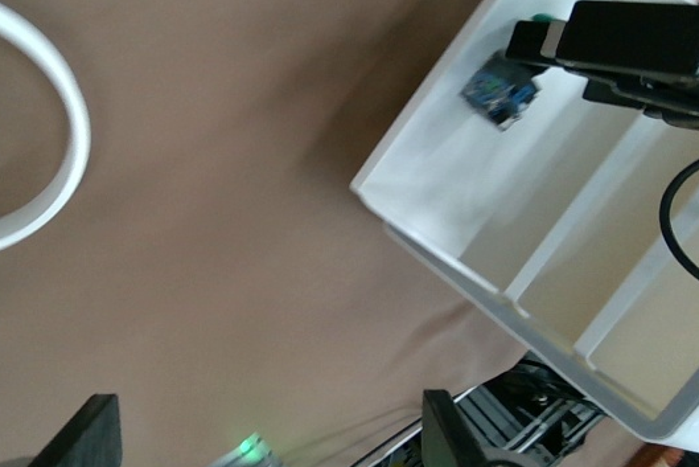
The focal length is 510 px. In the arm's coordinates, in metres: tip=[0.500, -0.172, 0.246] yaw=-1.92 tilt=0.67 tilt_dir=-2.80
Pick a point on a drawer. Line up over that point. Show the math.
Drawer: at (461, 222)
Where the gripper would land: (125, 123)
Gap right in the image ≈ 0.252 m
Gap up in the image ≈ -0.120 m
Image right, in the arm's axes = (cos(yaw), sin(yaw)) = (cos(-1.92), sin(-1.92)) = (-0.342, -0.940)
Image up, in the arm's axes = (-sin(yaw), cos(yaw)) = (0.940, -0.342)
Move = gap right · image right + gap up · image up = 0.252 · (-0.342, -0.940) + (-0.120) · (0.940, -0.342) = (-0.199, -0.196) m
Goal = tip + move = (0.500, -0.172) + (-0.199, -0.196) = (0.301, -0.368) m
Length of the move = √((-0.199)² + (-0.196)²) = 0.279 m
Lined up before the move (within 0.02 m)? 0.279 ≥ 0.02, so no
